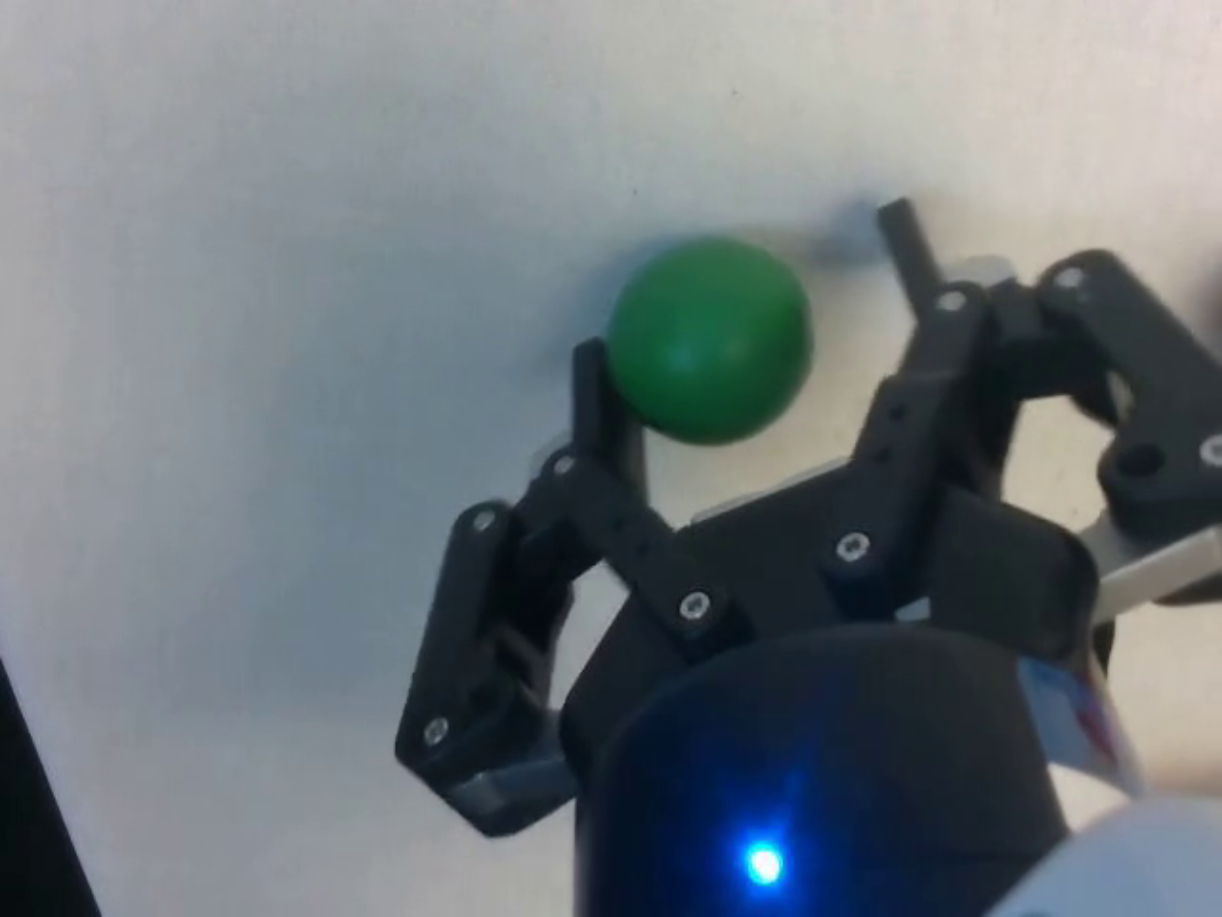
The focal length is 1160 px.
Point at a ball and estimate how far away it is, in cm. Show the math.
Location: (709, 342)
Endpoints: (653, 427), (769, 253)
Size in pixels = sqrt((769 - 653)**2 + (427 - 253)**2) = 209 px
Actual size ~ 4.2 cm
Depth = focal length * actual size / size in pixels = 1160 * 4.2 / 209 = 23.3 cm
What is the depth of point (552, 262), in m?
0.26
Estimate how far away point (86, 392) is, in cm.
28.9
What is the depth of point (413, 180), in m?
0.25
